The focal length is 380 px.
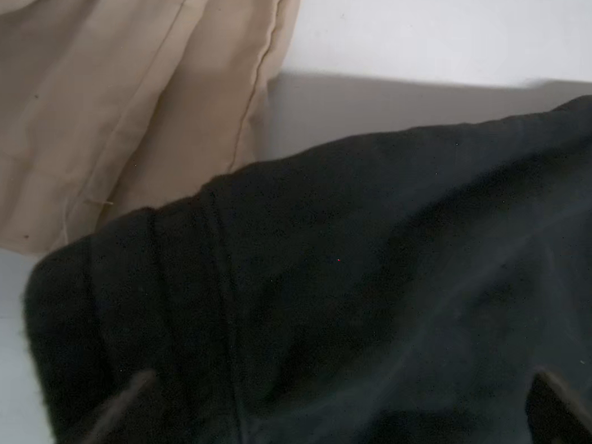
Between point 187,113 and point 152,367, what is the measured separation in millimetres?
97

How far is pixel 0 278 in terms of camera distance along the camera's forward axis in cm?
15.7

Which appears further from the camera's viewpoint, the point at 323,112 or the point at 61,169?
the point at 323,112

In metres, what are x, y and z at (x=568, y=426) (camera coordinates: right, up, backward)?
(0.057, -0.040, -0.079)

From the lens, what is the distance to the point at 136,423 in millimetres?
96

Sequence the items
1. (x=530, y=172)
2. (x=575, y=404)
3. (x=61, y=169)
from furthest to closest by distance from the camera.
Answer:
(x=530, y=172) → (x=61, y=169) → (x=575, y=404)

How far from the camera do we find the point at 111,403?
91 millimetres

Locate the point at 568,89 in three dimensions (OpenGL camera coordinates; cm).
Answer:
(20.5, 9.2, -25.4)

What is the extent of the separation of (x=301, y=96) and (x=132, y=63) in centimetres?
7.8

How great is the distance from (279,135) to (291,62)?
0.038 metres

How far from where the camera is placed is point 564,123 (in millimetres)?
204

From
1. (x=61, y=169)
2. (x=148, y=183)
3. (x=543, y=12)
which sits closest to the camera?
(x=61, y=169)

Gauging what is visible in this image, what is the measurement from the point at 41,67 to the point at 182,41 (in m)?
0.052

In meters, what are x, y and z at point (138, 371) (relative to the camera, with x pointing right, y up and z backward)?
(-0.038, -0.034, -0.106)

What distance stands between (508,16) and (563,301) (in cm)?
18.5

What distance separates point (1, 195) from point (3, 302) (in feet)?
0.142

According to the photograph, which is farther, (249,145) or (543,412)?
(249,145)

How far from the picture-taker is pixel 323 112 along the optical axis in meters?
0.196

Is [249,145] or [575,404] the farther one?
[249,145]

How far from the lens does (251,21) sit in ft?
0.574

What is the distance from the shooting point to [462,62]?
0.226 meters

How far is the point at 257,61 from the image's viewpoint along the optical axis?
17.1 cm

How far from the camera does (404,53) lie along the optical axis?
0.213 metres
